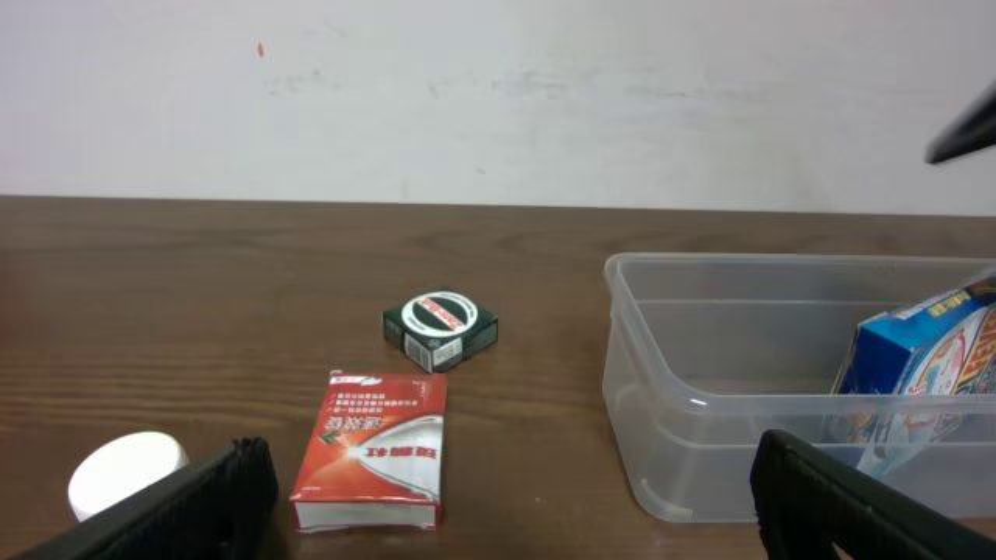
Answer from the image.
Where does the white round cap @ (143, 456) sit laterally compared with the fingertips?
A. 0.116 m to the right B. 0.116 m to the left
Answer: B
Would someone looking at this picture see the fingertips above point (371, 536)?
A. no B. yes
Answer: B
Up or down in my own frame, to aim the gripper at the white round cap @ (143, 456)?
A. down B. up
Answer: A
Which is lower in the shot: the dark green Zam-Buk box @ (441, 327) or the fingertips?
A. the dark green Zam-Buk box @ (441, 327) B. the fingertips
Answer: B
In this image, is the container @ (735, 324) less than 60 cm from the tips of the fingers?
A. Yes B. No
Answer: A
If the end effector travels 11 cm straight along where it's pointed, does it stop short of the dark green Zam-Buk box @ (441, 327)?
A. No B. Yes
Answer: B
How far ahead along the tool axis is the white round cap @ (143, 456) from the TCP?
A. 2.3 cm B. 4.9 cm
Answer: B
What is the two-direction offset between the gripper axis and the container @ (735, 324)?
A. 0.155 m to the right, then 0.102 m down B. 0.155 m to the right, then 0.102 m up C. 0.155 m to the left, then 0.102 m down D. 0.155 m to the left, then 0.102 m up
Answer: A
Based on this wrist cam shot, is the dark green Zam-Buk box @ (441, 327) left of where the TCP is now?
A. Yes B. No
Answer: A
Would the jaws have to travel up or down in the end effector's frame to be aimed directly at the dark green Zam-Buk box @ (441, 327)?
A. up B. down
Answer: B
